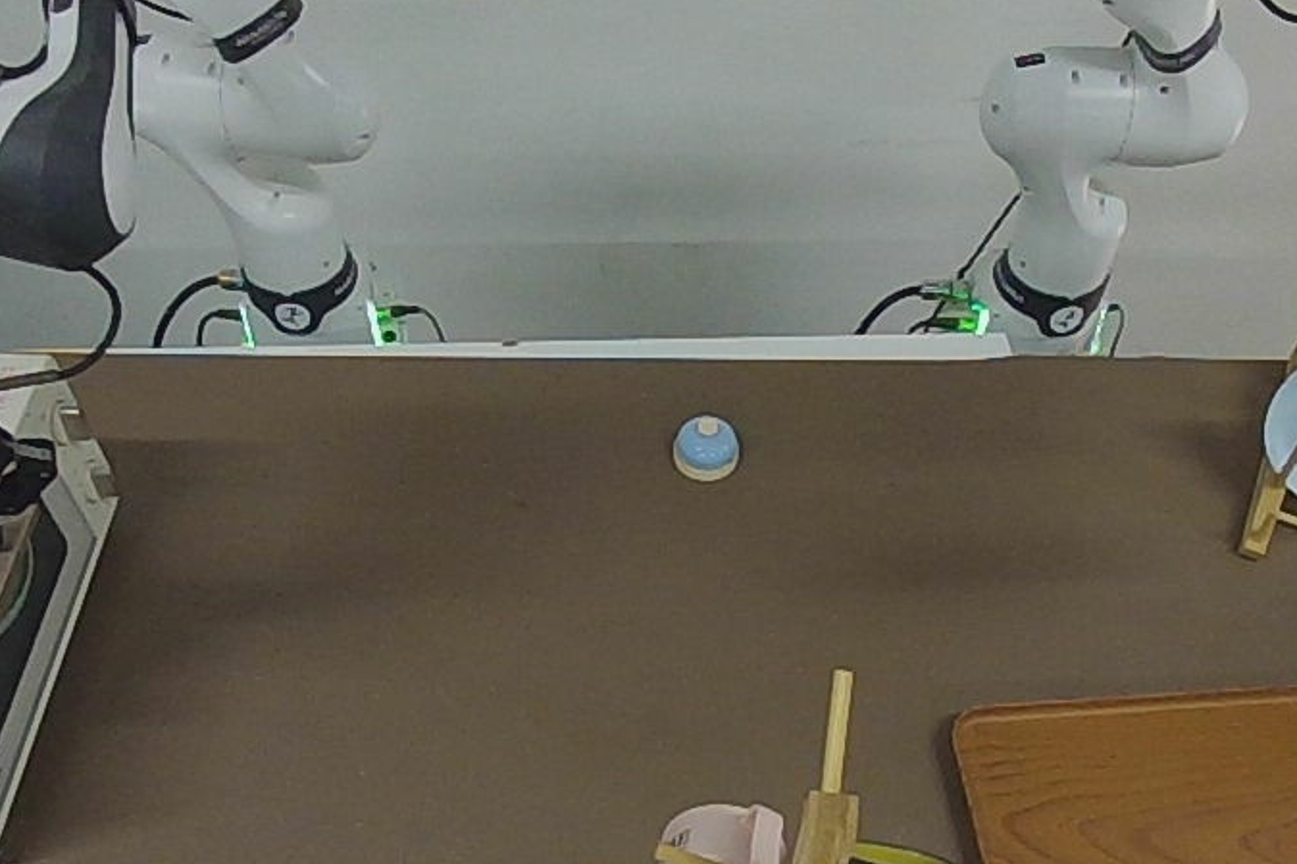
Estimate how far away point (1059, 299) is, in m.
1.291
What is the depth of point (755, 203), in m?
1.844
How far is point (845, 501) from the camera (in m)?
1.138
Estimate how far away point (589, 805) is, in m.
0.949
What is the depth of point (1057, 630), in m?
1.051
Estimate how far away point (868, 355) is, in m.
1.257
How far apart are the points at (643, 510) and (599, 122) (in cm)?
83.9
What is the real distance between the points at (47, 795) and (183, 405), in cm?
43.4
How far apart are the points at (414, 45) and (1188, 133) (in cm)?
101.7
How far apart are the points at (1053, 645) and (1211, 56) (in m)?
0.554
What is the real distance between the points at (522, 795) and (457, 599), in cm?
20.6
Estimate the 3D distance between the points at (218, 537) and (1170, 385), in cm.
96.1
